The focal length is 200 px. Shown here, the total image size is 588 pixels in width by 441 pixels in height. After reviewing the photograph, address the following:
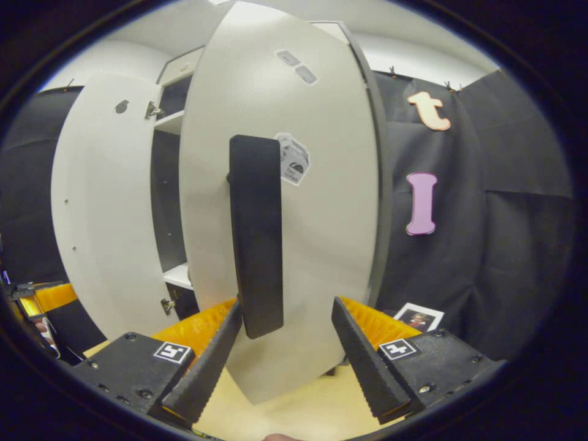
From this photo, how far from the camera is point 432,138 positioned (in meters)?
0.72

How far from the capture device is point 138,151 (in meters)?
0.32

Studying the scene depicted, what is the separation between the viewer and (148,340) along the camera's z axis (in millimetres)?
58

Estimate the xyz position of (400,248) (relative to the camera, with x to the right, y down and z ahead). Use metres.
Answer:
(0.537, 0.157, 0.877)

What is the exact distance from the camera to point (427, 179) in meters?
0.78

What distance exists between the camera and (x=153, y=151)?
37.3 centimetres

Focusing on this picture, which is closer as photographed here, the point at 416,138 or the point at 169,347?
the point at 169,347

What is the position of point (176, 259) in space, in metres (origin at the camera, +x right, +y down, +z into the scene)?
(-0.333, 0.124, 0.476)

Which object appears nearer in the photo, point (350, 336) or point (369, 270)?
point (350, 336)

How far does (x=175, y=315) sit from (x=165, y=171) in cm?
46.1

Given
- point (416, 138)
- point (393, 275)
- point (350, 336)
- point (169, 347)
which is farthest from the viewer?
point (393, 275)

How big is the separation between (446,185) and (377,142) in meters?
0.81

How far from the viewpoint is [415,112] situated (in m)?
0.73

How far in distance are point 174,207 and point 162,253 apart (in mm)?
152

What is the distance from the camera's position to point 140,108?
0.905ft

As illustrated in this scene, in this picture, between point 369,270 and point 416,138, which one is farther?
point 416,138

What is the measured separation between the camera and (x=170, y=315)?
40.4cm

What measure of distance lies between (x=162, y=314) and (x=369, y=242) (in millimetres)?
524

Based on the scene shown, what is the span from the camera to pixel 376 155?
0.860 ft

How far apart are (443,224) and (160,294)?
3.898ft

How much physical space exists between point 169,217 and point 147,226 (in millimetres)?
91

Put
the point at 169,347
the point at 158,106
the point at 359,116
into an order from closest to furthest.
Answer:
the point at 169,347 → the point at 359,116 → the point at 158,106

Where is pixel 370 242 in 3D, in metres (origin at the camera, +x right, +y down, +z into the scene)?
(0.113, 0.035, 0.272)
